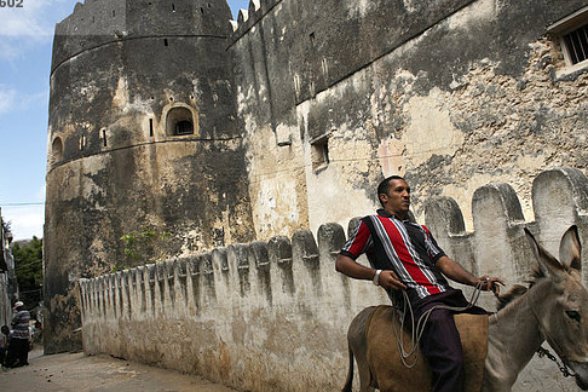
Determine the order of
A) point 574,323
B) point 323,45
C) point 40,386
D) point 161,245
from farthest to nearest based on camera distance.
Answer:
point 161,245 > point 323,45 > point 40,386 > point 574,323

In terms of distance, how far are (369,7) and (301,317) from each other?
7.57 m

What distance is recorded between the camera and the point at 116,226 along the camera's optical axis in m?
16.2

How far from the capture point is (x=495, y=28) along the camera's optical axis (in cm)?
907

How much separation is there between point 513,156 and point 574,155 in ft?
3.21

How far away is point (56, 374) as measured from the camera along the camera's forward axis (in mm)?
11449

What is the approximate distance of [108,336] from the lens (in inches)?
524

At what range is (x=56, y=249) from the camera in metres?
17.1

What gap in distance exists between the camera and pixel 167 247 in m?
16.0

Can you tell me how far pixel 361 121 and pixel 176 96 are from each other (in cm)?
701

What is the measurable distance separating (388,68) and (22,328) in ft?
33.0

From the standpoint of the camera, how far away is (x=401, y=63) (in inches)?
429

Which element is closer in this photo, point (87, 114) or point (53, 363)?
point (53, 363)

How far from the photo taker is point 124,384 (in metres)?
9.05

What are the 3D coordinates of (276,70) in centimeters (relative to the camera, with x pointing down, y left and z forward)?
(-322, 45, 1483)

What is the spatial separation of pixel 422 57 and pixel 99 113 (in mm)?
10334

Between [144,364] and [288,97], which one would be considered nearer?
[144,364]

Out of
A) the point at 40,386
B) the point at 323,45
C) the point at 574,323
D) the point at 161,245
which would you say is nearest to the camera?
the point at 574,323

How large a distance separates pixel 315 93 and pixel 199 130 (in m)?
4.84

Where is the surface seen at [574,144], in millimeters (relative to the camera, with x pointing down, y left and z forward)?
(-728, -3961, 8096)

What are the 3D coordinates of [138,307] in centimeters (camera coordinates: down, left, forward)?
(215, 299, 1125)

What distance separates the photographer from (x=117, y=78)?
16.9 meters
